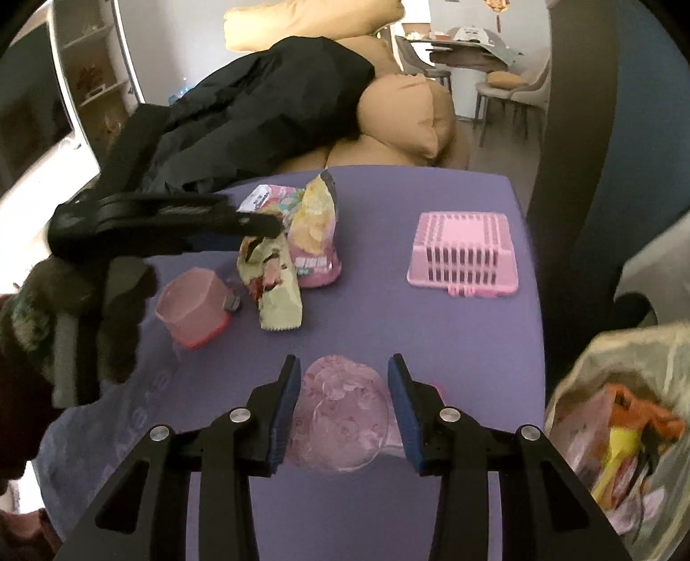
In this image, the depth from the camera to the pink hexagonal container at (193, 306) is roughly 185 mm.
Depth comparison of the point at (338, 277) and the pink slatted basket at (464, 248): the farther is the point at (338, 277).
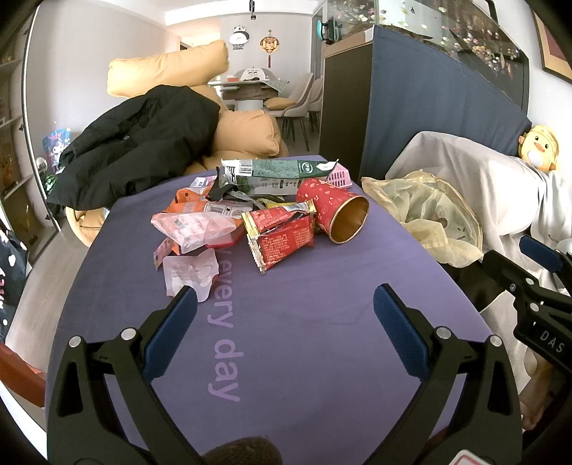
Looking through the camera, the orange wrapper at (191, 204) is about 283 mm away.
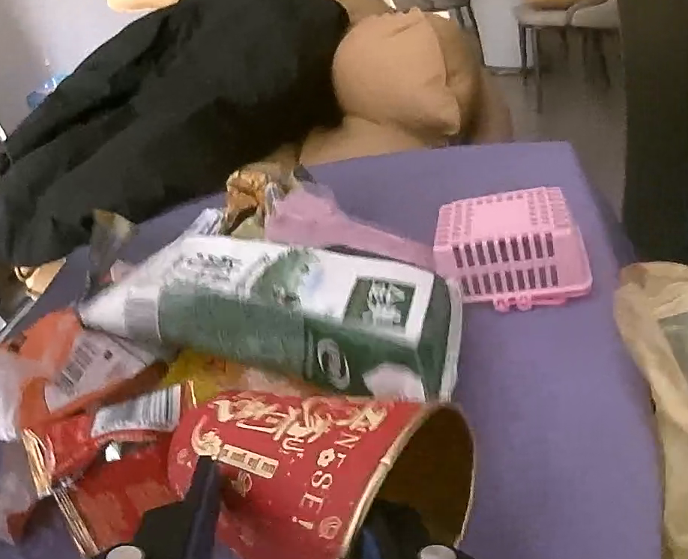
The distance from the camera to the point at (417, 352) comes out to 164 mm.
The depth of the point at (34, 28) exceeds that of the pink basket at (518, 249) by 1407 mm.
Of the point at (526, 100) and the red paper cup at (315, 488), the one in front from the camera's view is the red paper cup at (315, 488).
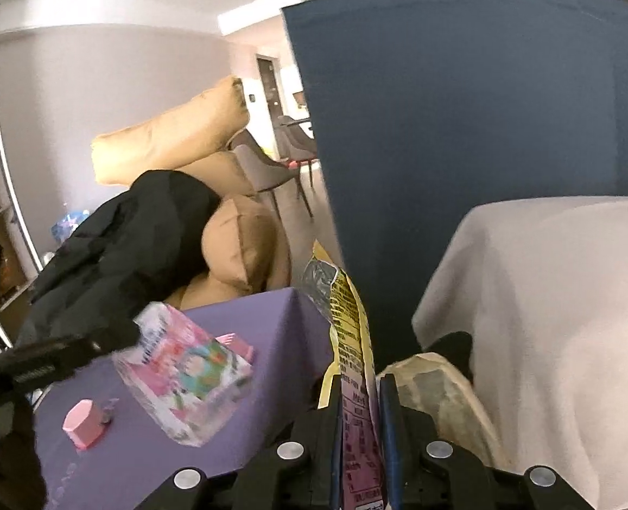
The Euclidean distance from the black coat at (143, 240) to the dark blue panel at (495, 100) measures 771 mm.
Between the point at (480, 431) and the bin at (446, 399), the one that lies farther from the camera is the bin at (446, 399).
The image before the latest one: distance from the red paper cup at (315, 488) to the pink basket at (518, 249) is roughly 154 mm
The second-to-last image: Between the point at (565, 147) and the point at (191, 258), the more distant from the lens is the point at (565, 147).
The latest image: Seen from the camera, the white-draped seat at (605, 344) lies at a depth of 113 mm.
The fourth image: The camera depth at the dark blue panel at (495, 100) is 290 mm.
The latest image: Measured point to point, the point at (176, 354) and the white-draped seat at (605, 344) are 245 mm apart.
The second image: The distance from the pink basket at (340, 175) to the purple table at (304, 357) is 314 mm.
